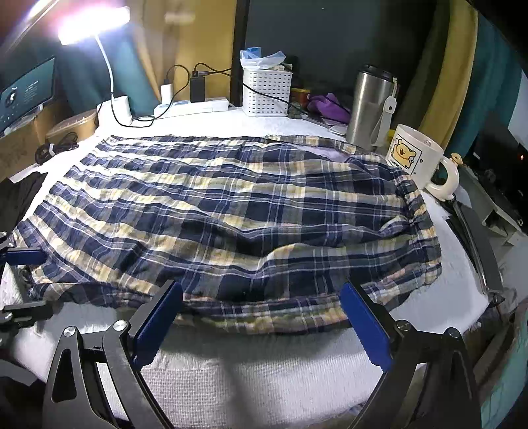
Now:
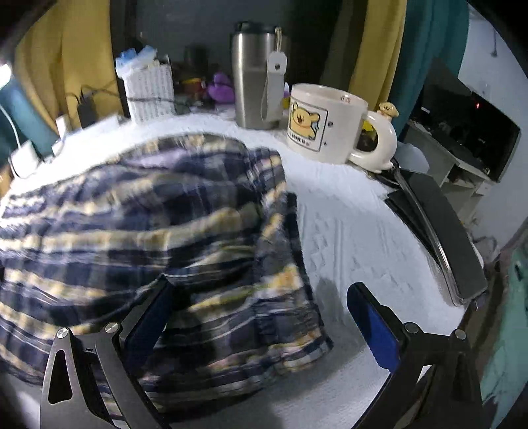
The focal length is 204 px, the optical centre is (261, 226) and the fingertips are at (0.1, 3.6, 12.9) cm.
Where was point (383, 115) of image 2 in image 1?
[453, 162]
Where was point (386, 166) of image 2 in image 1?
[449, 197]
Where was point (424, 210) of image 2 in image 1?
[470, 233]
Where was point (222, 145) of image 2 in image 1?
[378, 158]
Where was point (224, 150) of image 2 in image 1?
[379, 162]
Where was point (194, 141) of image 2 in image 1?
[348, 148]
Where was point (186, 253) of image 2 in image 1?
[369, 209]
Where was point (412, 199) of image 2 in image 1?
[463, 223]
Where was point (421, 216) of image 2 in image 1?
[468, 237]
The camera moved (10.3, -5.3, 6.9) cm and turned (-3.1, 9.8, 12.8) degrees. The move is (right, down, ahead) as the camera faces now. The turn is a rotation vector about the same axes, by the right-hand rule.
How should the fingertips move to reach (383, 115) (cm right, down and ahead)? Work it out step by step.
Match in image 1: (453, 162)
Lens distortion: too large to triangulate
Depth ~ 17.2 cm
Right of the camera ~ 13.5 cm
Down from the camera ~ -12.4 cm
From the fingertips = (right, down, depth) - fingertips = (13.5, -12.4, 17.2) - (0.1, 3.6, 12.9) = (13.4, -16.0, 4.3) cm
Between the fingers? no
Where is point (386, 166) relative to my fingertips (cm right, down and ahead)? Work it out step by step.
Match in image 1: (449, 197)
Lens distortion: too large to triangulate
Depth ~ 19.7 cm
Right of the camera ~ 14.5 cm
Down from the camera ~ -7.0 cm
From the fingertips = (right, down, depth) - fingertips = (14.5, -7.0, 19.7) - (0.1, 3.6, 12.9) = (14.4, -10.6, 6.8) cm
Between the fingers? no
